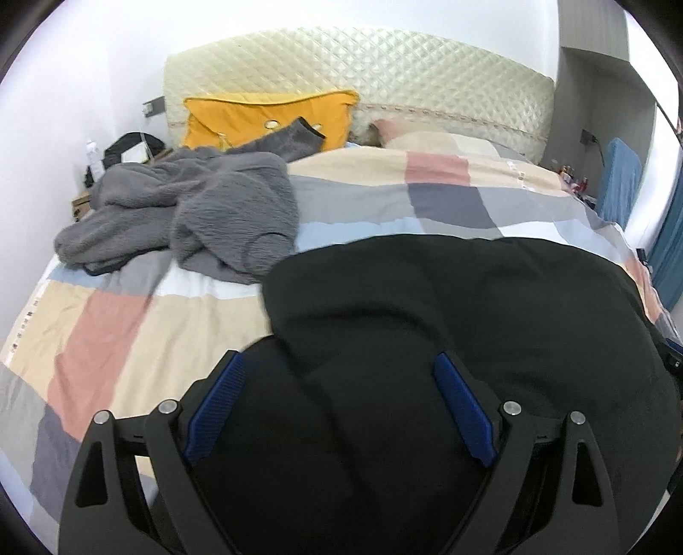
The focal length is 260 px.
straight-line distance the surface at (333, 81) to the surface at (273, 201):
73 centimeters
straight-line distance the surface at (443, 126) to the surface at (500, 280):
101 centimeters
straight-line distance the surface at (207, 223) to the surface at (226, 173):
13 centimeters
the surface at (273, 201) or the surface at (443, 126) farther away:
the surface at (443, 126)
depth of the surface at (333, 81):
77 centimeters
distance camera to the surface at (409, 103):
82 centimeters
the surface at (500, 280) depth value:
14 centimeters
